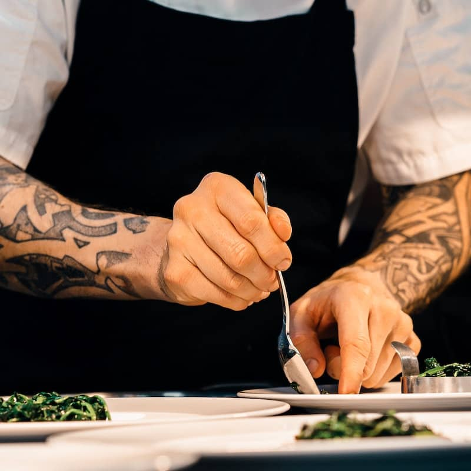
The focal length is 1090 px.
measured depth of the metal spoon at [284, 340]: 0.998 m
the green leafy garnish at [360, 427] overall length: 0.081 m
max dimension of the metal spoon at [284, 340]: 0.201 m
